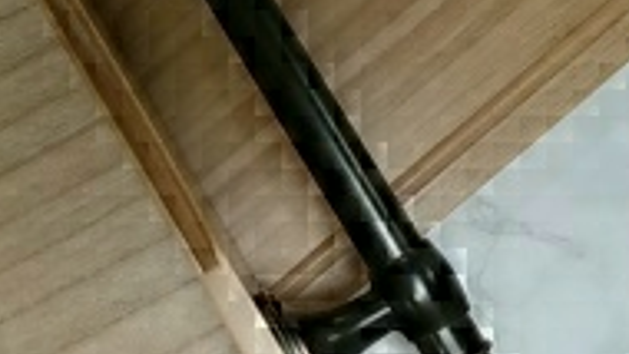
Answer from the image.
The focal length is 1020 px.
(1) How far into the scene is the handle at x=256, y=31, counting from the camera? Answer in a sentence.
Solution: The z-distance from the camera to the handle at x=256, y=31 is 14.4 inches.
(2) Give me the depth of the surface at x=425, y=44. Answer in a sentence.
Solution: Seen from the camera, the surface at x=425, y=44 lies at a depth of 17.4 inches.
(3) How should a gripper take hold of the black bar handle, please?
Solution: Close gently around the bar's middle.
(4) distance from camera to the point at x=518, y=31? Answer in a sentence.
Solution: Along the camera's viewing axis, the point at x=518, y=31 is 17.5 inches out.
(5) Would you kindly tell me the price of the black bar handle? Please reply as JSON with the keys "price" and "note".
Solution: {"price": null, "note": "The price can't be told from the photo."}
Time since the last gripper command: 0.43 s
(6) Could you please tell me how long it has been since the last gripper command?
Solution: It has been 0.43 s since the last gripper command.
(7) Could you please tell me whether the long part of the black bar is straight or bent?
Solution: It is straight.
